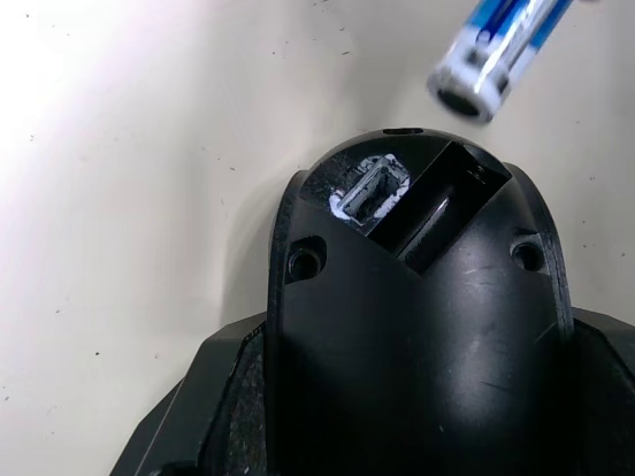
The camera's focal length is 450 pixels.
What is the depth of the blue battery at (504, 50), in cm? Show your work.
True size ≈ 1.5 cm
Edge pixels: (465, 24), (526, 65)
Size in pixels = √((526 − 465)² + (65 − 24)²) = 73 px
Depth = focal length × true size / size in pixels = 450 × 1.5 / 73 = 9.2 cm
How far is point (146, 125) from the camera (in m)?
0.126
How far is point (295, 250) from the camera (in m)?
0.085
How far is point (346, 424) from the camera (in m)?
0.077
